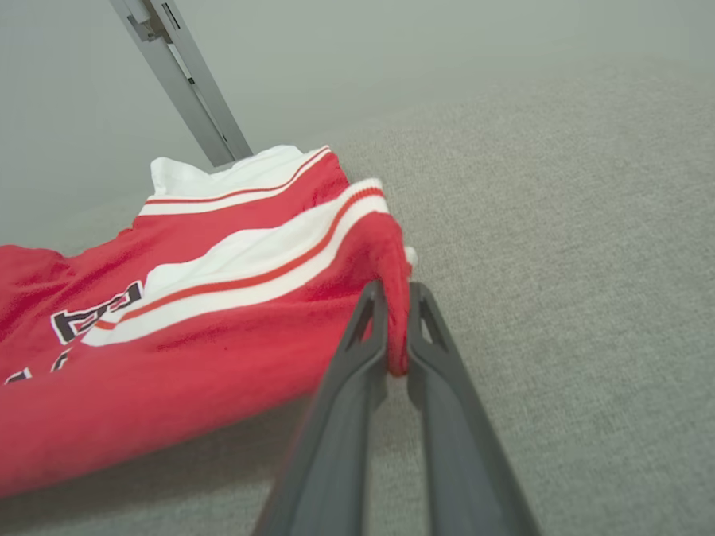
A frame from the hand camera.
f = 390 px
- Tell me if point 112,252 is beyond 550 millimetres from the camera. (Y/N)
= N
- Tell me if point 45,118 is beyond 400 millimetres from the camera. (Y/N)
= Y
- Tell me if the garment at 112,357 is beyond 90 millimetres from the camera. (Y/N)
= Y
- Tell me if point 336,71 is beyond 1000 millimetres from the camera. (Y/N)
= N
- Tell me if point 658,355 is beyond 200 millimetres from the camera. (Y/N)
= N
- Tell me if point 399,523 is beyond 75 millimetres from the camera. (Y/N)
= Y
